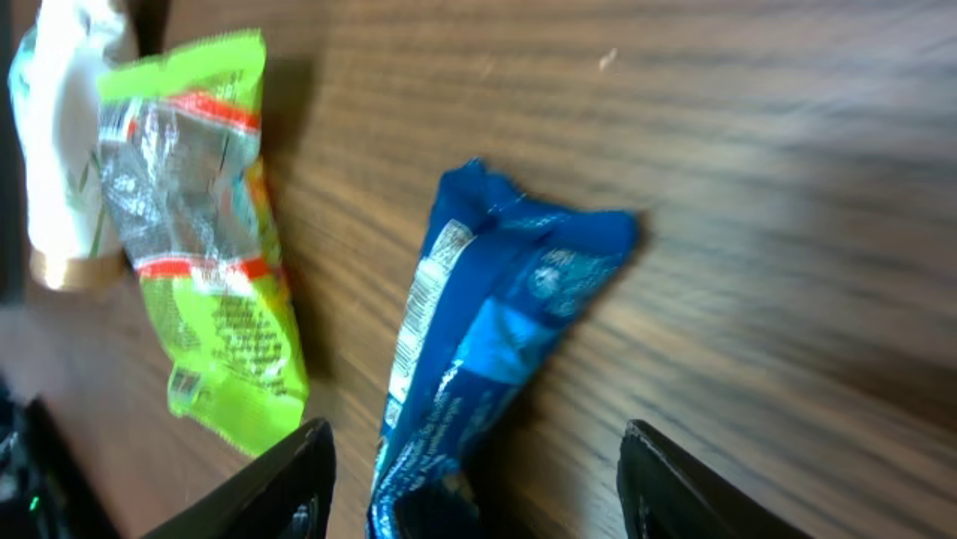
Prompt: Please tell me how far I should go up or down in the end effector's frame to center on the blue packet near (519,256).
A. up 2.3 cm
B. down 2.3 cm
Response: A. up 2.3 cm

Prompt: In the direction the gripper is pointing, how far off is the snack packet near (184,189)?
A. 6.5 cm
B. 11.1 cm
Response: B. 11.1 cm

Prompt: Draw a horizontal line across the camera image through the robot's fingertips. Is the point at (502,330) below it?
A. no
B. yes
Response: A. no

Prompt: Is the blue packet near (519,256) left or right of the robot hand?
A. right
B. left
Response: A. right

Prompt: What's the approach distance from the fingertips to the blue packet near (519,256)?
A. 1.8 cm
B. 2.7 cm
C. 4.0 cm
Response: C. 4.0 cm

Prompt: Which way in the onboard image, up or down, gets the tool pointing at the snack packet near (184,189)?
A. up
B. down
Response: A. up

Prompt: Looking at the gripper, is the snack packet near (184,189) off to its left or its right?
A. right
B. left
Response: B. left

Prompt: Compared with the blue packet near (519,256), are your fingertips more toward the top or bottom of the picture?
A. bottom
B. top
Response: A. bottom

